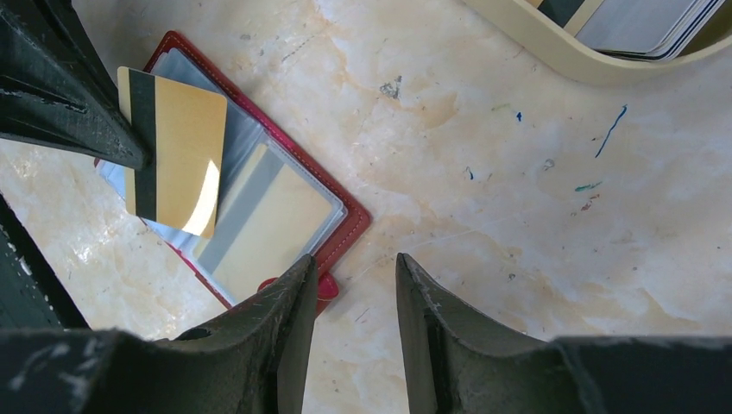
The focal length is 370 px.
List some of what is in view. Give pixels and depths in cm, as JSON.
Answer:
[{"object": "tan card", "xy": [260, 220], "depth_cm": 20.4}, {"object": "yellow-gold card", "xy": [173, 149], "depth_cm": 19.6}]

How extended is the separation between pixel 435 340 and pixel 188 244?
0.188 m

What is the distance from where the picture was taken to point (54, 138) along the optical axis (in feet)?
0.601

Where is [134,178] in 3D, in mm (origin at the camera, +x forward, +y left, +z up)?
(204, 128, 17)

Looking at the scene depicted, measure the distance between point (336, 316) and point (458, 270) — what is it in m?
0.073

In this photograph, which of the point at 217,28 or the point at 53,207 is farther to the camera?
the point at 53,207

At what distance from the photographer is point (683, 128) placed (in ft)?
0.511

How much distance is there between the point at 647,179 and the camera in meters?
0.162

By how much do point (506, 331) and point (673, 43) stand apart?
0.107m

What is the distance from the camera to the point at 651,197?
0.162 m

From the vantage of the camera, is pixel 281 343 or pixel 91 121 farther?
pixel 91 121

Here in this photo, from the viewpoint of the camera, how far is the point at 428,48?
0.179 m

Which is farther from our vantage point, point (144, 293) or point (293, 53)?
point (144, 293)

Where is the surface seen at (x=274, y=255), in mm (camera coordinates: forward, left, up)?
(204, 50, -25)

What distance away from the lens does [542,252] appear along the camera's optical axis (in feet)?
0.580

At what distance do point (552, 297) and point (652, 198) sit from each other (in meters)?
0.062

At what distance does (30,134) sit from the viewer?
0.179m

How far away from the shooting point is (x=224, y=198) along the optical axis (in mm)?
208
